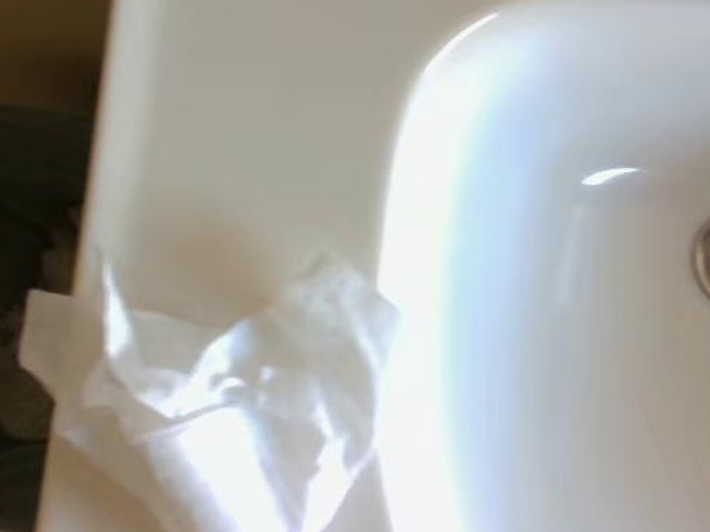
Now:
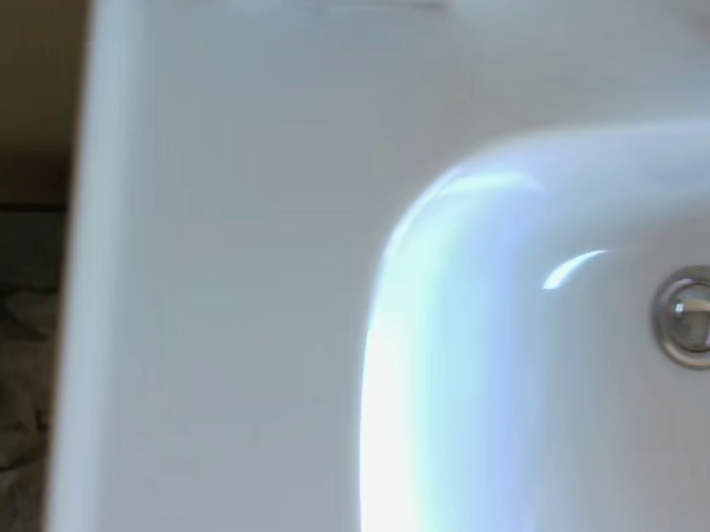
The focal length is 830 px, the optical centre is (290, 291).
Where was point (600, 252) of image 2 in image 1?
[637, 170]
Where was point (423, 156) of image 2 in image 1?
[466, 1]
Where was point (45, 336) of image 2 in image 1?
hidden
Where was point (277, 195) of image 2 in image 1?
[317, 16]
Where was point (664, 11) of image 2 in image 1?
out of view
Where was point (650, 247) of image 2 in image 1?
[696, 178]
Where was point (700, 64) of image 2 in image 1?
out of view
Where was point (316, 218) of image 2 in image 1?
[351, 44]
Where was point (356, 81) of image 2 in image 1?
out of view
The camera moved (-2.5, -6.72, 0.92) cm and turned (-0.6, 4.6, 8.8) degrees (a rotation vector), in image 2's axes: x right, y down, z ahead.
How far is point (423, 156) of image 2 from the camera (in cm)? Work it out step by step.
In image 1: (466, 1)
Lens distortion: small
Without the rotation = (466, 1) rotated by (0.6, -4.6, -8.8) degrees = (352, -24)
Disparity in y = -24 - 156 = -180 px
Pixels from centre = -24 - 291 = -315 px
Depth = (focal length * move down - pixels from centre * move ahead) / disparity = (830 * (-6.72) - (-315) * 0.92) / (-180) = (-5577.6 - (-289.8)) / (-180) = -5287.8 / (-180) = 29.4 cm
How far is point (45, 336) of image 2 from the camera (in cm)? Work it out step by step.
In image 1: hidden, so can't triangulate
Estimated depth: about 90.5 cm
